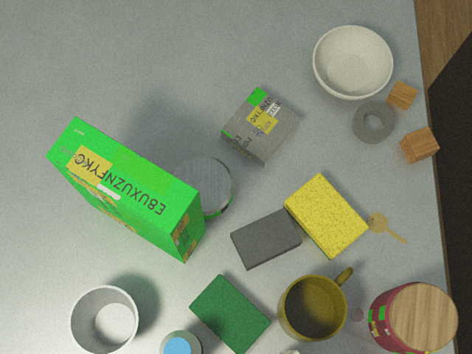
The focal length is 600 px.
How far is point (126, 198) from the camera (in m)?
0.612
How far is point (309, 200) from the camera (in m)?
0.807
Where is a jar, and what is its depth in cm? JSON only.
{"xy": [413, 318], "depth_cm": 68.3}
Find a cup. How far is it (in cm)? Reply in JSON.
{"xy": [102, 320], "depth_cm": 78.5}
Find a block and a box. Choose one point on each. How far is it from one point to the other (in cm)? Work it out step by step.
Block: at (419, 144), depth ≈ 82.5 cm
Box: at (260, 127), depth ≈ 83.8 cm
Offset in the image plane ≈ 22.0 cm
Depth offset = 83.8 - 82.5 = 1.3 cm
Total distance = sqrt(offset in the image plane^2 + depth offset^2) = sqrt(22.0^2 + 1.3^2) = 22.0 cm
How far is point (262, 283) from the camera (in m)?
0.805
